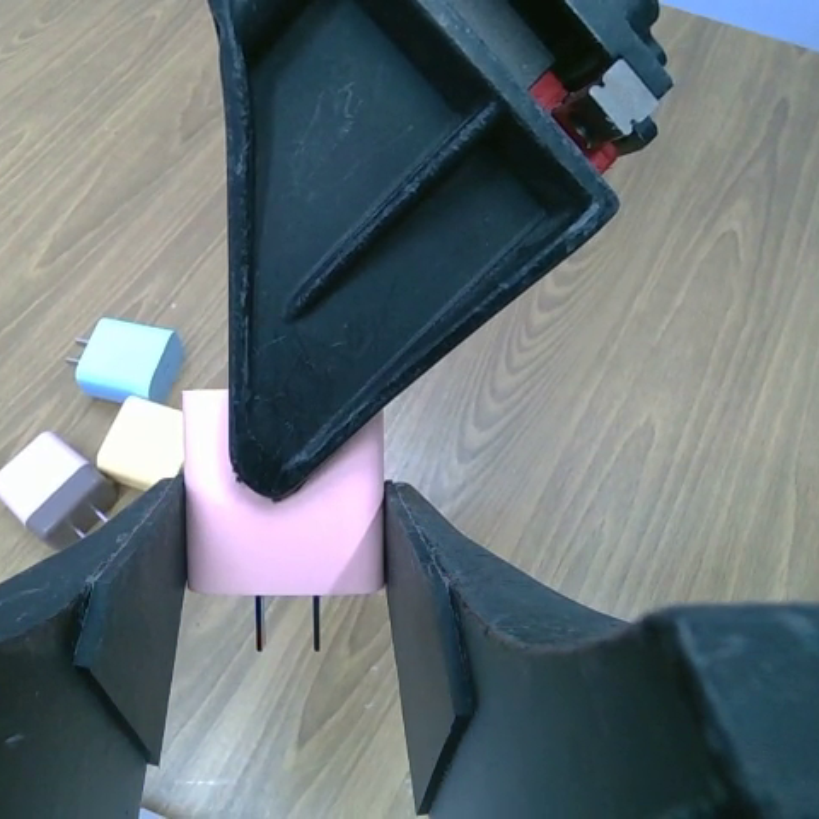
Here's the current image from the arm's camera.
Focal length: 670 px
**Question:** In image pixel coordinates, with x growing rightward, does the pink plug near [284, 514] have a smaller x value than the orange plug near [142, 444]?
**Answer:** No.

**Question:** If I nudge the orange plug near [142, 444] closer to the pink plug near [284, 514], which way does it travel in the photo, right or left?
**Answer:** Right.

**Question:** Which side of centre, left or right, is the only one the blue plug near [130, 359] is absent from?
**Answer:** Right.

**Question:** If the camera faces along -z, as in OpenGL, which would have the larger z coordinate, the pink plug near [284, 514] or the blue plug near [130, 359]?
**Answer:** The pink plug.

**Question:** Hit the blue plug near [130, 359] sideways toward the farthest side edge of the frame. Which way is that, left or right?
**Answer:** Right.

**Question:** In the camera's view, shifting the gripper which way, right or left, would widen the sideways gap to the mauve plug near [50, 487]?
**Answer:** Right.

